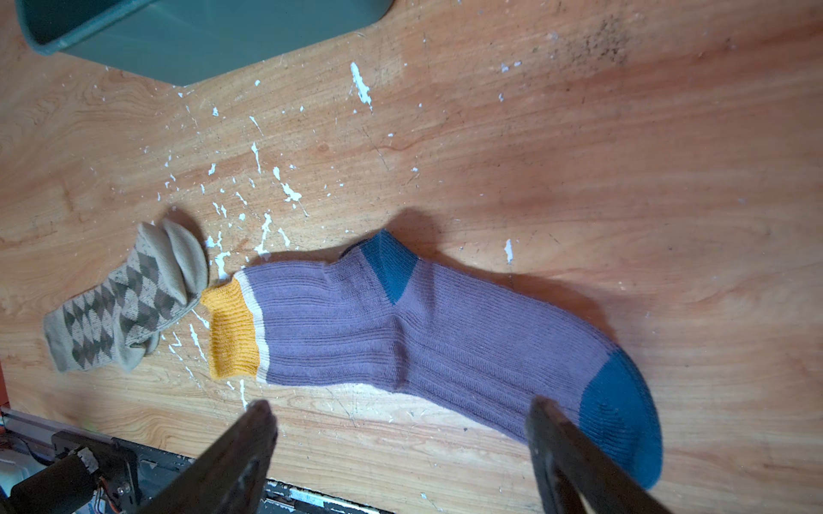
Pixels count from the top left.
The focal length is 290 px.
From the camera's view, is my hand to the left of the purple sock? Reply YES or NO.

NO

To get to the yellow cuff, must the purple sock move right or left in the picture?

Left

